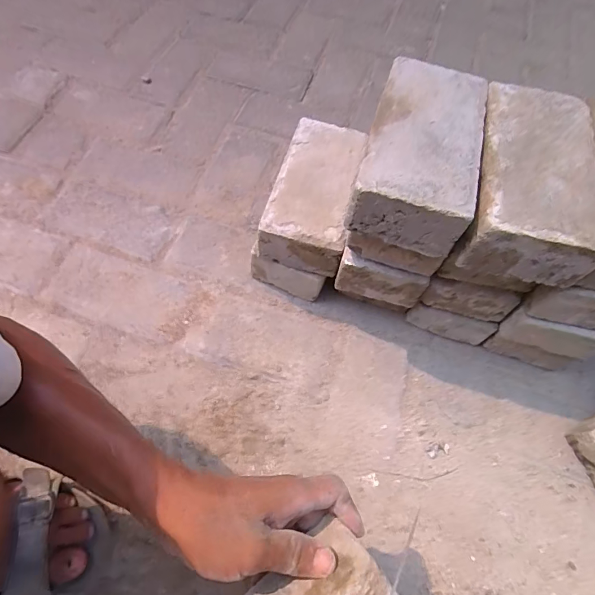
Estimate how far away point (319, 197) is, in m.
0.483
